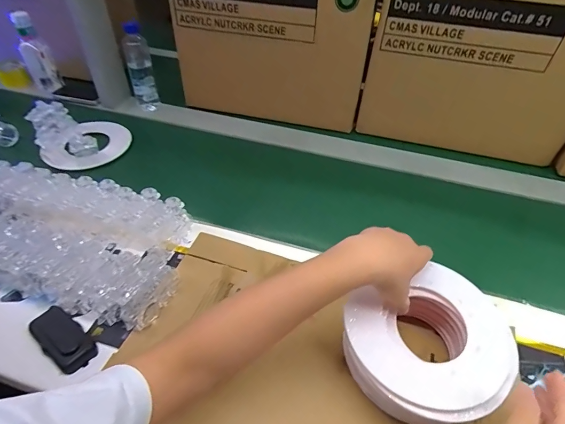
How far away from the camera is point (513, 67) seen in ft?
2.41

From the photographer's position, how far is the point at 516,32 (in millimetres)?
691

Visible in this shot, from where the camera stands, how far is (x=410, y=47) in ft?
2.50

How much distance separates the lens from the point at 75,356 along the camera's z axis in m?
0.47

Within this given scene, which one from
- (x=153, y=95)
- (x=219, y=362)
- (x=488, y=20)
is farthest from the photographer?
(x=153, y=95)

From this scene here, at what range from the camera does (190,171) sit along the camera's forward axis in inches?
38.90

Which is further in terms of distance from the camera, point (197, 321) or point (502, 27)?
point (502, 27)

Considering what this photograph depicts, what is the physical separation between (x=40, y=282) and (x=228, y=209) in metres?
0.61

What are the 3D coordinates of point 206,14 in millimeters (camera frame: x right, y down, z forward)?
(-172, -447, 793)

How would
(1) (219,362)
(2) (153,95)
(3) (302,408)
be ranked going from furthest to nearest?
(2) (153,95) → (3) (302,408) → (1) (219,362)

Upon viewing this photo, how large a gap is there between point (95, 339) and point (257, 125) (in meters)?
0.65

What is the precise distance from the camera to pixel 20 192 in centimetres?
61.0

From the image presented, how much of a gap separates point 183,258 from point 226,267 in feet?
0.27

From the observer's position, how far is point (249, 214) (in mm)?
1162

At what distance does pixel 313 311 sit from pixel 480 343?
21.0cm

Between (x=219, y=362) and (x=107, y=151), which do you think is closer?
(x=219, y=362)

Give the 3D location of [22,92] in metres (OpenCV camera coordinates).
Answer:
(-0.766, -0.351, 1.031)

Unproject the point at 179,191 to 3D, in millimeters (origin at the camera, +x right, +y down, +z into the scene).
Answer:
(-295, -59, 1003)

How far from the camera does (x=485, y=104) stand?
823mm

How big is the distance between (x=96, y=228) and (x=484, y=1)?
2.743 ft

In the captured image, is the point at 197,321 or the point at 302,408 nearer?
the point at 197,321

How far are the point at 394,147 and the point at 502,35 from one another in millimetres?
329

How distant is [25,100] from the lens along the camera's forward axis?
42.04 inches
